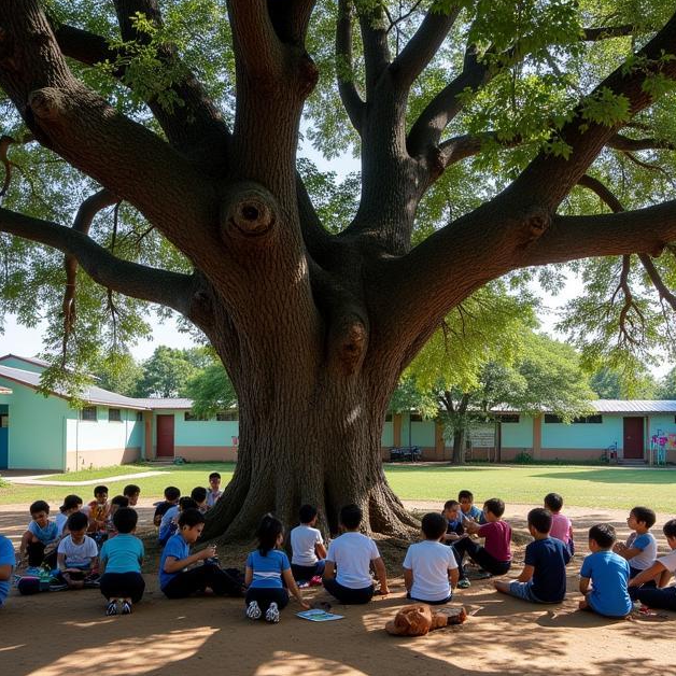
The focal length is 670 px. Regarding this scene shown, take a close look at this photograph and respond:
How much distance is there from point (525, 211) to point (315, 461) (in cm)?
369

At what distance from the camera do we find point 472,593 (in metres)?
6.92

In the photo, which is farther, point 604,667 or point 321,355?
point 321,355

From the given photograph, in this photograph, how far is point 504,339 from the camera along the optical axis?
1467cm

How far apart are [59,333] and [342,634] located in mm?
10267

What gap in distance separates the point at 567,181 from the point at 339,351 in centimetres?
314

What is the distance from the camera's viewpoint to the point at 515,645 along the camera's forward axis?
5069mm

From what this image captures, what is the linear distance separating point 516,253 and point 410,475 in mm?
20417

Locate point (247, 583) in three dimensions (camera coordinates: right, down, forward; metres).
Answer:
(-0.81, 2.18, 5.82)

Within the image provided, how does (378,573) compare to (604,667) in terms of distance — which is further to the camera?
(378,573)

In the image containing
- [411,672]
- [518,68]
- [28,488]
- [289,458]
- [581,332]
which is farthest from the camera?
[28,488]

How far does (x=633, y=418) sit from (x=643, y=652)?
38.4 meters

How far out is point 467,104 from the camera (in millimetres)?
8617

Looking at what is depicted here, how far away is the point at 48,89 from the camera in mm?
5581

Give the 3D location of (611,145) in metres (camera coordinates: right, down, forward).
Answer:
(4.29, -3.00, 10.73)

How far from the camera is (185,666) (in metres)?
4.41

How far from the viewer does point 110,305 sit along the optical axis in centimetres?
1391

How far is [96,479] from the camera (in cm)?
2408

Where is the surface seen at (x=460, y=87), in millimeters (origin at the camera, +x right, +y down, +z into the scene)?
(1859, -3806, 10436)

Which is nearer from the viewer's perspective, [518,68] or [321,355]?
[518,68]

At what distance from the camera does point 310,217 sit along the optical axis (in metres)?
9.53

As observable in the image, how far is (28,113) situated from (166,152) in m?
1.22

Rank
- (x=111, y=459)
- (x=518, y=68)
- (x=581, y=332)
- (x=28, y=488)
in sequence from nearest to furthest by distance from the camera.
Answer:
(x=518, y=68) → (x=581, y=332) → (x=28, y=488) → (x=111, y=459)
